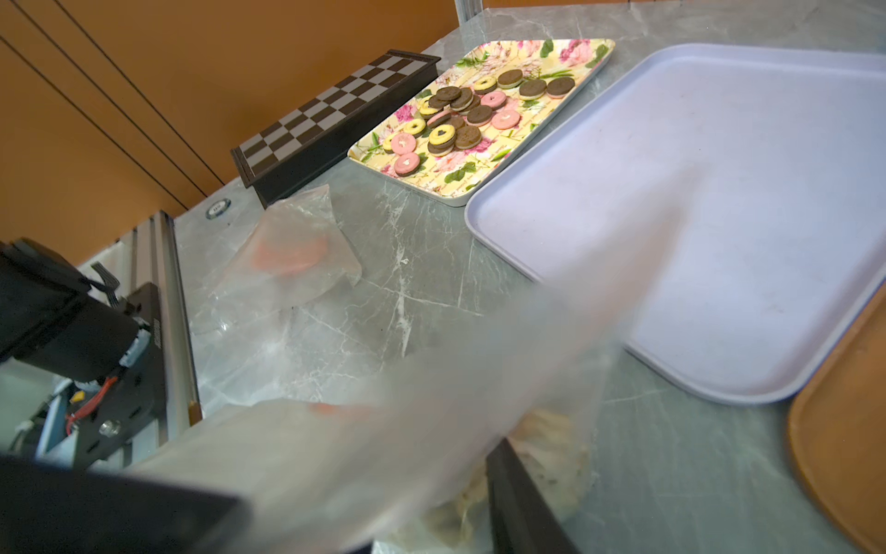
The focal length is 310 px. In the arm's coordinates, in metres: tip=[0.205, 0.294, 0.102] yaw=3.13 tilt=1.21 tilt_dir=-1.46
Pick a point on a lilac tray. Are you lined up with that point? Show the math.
Lilac tray: pixel (719, 168)
Spot straight below the gripper: (487, 495)
Offset right in the image: about 0.196 m
Offset up in the image: about 0.182 m
Image right, in the arm's axes = (cos(yaw), sin(yaw)) = (cos(3.13), sin(3.13)) = (-1.000, 0.012)
Image up, in the arm's axes = (-sin(yaw), cos(yaw)) = (-0.012, -1.000)
Move = offset right * image right + offset up * image up = 0.196 * (-1.000, 0.012) + 0.182 * (-0.012, -1.000) = (-0.198, -0.180) m
New position = tip + move = (0.205, 0.294) + (-0.198, -0.180) = (0.007, 0.114) m
Length of the move = sqrt((-0.198)^2 + (-0.180)^2) = 0.268 m
Lined up (within 0.02 m)? 0.268 >= 0.02, so no
